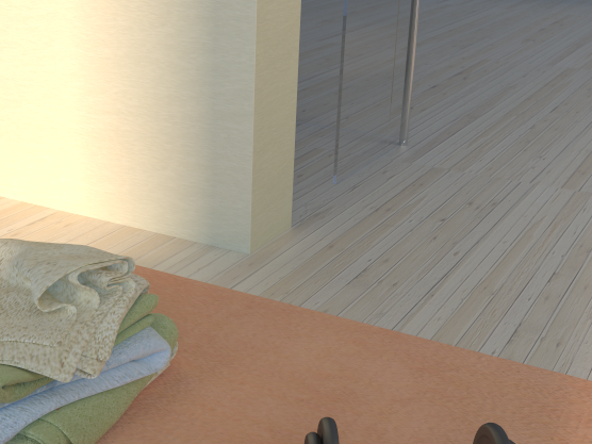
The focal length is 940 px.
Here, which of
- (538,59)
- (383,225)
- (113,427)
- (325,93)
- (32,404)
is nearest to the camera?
(32,404)

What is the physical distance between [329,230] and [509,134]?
1.12 m

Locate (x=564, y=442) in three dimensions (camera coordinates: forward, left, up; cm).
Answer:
(140, -39, -32)

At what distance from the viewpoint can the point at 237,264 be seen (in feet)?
6.51

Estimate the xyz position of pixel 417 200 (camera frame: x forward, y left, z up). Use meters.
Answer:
(2.43, -0.31, 0.05)

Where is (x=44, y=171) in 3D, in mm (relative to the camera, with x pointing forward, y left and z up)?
(2242, 607, 121)

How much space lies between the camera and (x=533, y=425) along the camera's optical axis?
144 centimetres

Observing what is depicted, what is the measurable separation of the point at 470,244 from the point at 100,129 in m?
0.87

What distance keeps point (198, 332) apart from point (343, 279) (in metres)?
0.38

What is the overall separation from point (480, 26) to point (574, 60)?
3.30ft

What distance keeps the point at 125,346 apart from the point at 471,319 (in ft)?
2.29

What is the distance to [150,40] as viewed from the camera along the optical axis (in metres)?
2.00

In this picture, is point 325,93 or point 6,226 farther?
point 325,93

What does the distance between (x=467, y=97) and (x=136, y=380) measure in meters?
2.45

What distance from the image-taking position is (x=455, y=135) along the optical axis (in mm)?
3056

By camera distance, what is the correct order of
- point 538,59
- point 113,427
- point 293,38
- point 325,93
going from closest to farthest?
point 113,427
point 293,38
point 325,93
point 538,59

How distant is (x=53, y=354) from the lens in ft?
4.17

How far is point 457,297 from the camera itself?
1878 mm

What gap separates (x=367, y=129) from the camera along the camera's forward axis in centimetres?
261

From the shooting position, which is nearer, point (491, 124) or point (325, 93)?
point (325, 93)

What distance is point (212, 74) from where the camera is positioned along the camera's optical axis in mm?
1953

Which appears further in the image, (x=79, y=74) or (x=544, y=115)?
(x=544, y=115)

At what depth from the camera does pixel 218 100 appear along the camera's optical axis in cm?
196
